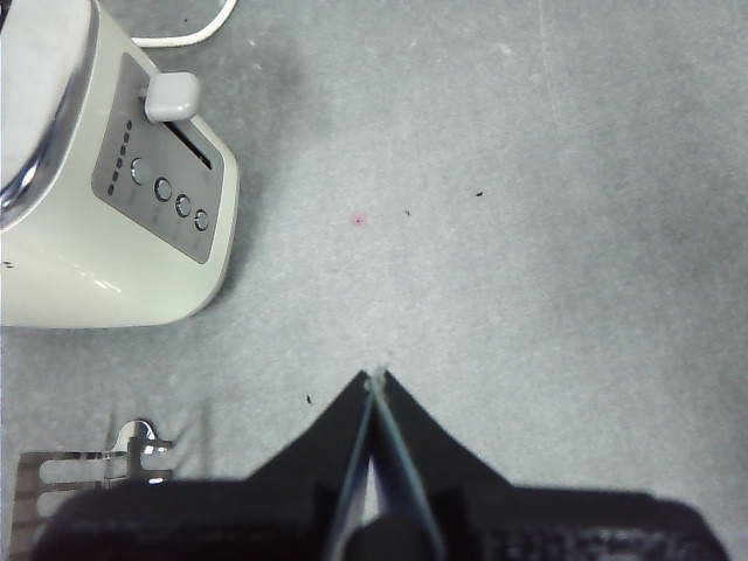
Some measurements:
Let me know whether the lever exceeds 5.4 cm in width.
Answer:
No
